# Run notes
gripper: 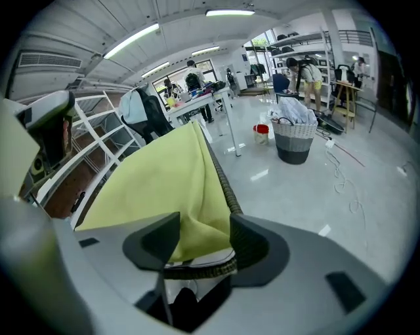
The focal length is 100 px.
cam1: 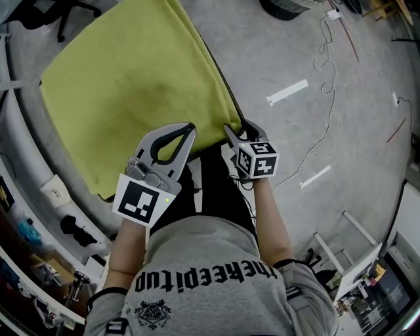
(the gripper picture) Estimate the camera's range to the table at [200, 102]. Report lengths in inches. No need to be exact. The distance from the camera to the table at [200, 102] is 29 in.
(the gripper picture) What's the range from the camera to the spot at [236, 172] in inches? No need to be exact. The distance between the camera and the spot at [236, 172] comes out to 40 in.
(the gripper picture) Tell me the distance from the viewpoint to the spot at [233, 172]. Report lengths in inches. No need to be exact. The spot at [233, 172] sits 41 in from the camera.
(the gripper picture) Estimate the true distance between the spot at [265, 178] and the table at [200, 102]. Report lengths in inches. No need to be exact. The real-world distance between the spot at [265, 178] and the table at [200, 102] is approximately 35 in.
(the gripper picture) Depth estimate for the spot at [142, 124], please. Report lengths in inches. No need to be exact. The distance between the camera and the spot at [142, 124] comes out to 41 in.
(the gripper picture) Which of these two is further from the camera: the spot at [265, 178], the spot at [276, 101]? Between the spot at [265, 178] and the spot at [276, 101], the greater distance from the camera belongs to the spot at [276, 101].
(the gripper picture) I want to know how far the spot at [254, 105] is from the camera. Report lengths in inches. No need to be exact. From the lens, the spot at [254, 105] is about 100 in away.
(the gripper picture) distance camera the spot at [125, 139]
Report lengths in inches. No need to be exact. The image puts the spot at [125, 139] at a depth of 81 in.
